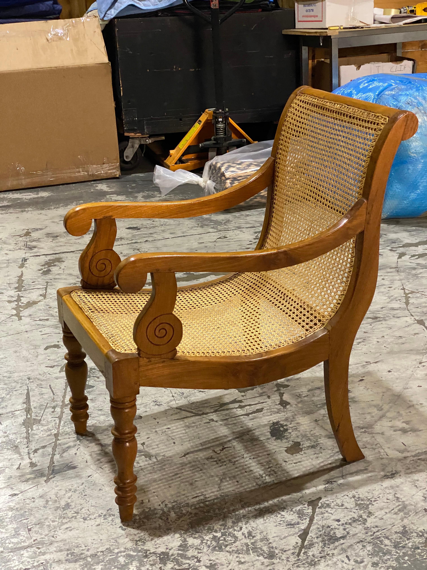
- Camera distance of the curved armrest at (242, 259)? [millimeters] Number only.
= 2202
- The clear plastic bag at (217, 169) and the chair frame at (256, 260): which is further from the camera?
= clear plastic bag
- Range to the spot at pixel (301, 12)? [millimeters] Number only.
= 4596
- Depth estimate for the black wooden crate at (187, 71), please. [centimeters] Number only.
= 467.8
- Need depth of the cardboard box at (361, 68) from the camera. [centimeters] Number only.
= 461.6
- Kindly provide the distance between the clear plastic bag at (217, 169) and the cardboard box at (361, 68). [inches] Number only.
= 37.5
